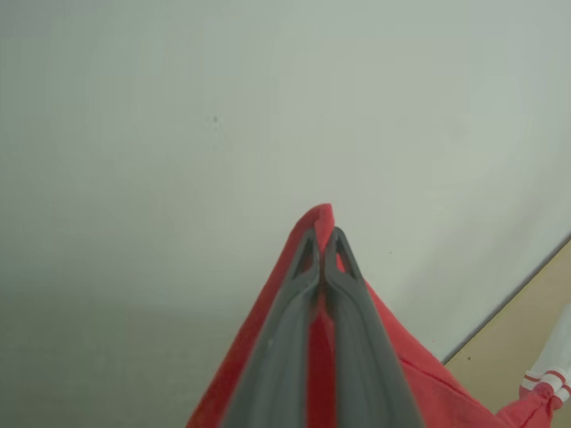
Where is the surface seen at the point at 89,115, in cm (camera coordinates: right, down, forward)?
(-22.9, -11.6, 35.5)

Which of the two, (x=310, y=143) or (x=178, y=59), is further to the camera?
(x=310, y=143)

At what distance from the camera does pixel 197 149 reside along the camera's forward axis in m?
0.40

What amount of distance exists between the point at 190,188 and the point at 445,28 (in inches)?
17.95

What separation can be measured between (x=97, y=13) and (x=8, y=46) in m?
0.10

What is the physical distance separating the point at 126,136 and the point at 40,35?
12.7cm

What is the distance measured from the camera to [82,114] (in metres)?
0.35

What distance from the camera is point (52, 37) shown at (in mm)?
312

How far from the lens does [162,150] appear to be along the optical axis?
0.39 m

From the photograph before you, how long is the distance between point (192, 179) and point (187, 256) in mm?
126

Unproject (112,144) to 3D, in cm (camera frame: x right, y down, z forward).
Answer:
(-21.2, -8.6, 37.3)

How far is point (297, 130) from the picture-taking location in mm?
426

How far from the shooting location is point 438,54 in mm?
430

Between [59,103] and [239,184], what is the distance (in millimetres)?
227

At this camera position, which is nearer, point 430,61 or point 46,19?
point 46,19

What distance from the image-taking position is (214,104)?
0.38 metres

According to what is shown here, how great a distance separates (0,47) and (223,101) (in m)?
0.23

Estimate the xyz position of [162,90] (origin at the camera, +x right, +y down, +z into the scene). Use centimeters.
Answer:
(-14.9, -15.0, 36.2)

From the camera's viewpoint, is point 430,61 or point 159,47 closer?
point 159,47

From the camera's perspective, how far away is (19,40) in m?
0.31

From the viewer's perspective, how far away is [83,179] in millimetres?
383
